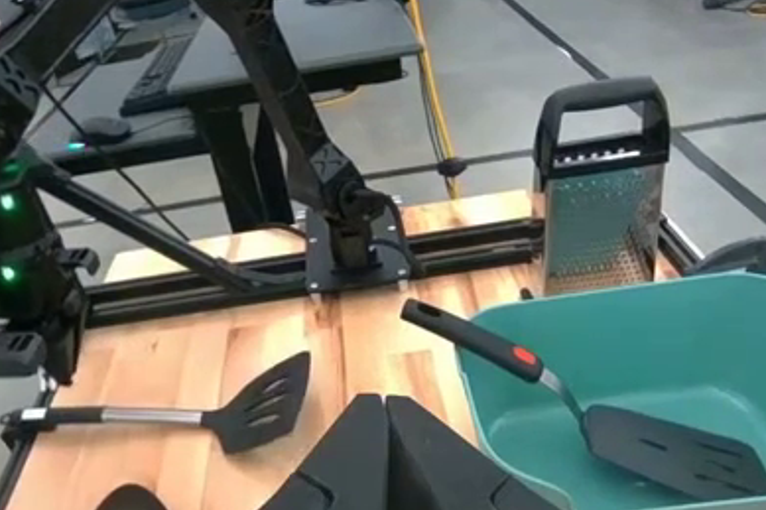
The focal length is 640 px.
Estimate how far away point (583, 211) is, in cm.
60.9
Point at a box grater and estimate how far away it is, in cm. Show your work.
Position in the image: (597, 174)
Endpoints: (534, 186), (662, 186)
Size in pixels = 662 - 534 = 128 px
Actual size ≈ 11.9 cm
Depth = focal length × actual size / size in pixels = 640 × 11.9 / 128 = 59.5 cm
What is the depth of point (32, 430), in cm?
68.4
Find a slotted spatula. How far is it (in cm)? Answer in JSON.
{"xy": [684, 457], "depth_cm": 49.9}
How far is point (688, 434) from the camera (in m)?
0.520
